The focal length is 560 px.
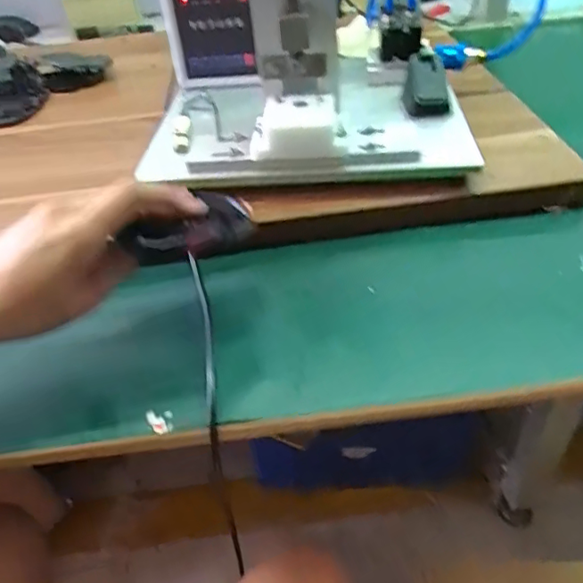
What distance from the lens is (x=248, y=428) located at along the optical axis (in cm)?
36.3

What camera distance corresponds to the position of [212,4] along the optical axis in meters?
0.669

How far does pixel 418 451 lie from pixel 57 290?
820 millimetres

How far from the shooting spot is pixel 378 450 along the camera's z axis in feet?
3.267

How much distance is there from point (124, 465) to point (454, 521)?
0.626 metres

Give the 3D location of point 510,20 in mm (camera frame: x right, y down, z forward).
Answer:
(368, -457, 940)

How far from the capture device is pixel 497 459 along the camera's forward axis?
3.362 ft

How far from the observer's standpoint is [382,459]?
101.1 centimetres

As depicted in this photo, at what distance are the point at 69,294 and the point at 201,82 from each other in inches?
15.22

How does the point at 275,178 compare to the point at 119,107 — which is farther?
the point at 119,107

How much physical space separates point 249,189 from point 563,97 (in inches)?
33.02

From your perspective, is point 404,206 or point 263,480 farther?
point 263,480

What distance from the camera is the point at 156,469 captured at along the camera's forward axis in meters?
0.965

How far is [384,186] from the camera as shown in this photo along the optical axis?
482 mm

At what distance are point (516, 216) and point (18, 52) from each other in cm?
78.8

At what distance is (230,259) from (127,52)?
536mm

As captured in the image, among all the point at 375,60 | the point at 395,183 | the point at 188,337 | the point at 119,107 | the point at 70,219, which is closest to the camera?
the point at 70,219

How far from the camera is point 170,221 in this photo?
0.394 meters

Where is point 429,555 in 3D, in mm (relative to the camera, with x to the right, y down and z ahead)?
(244, 468, 988)

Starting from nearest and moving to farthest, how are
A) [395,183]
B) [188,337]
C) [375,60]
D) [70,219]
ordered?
[70,219] < [188,337] < [395,183] < [375,60]

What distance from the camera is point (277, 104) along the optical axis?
0.500m

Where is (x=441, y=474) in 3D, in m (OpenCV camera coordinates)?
(0.280, 0.342, 1.041)
